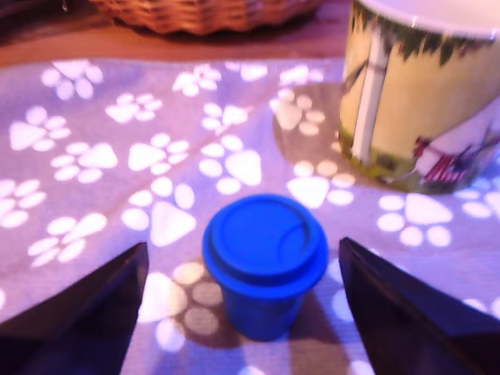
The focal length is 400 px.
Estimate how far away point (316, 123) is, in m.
0.224
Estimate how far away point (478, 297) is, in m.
0.142
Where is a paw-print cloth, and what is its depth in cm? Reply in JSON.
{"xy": [74, 161], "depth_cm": 20.5}
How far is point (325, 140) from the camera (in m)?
0.214
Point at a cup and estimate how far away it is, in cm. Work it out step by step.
Pixel: (265, 251)
Edge pixels: (221, 285), (325, 239)
Apparent size = sqrt((325 - 221)^2 + (285 - 239)^2) = 114 px
Real size: about 3.3 cm
Depth = focal length * real size / apparent size = 400 * 3.3 / 114 = 11.6 cm
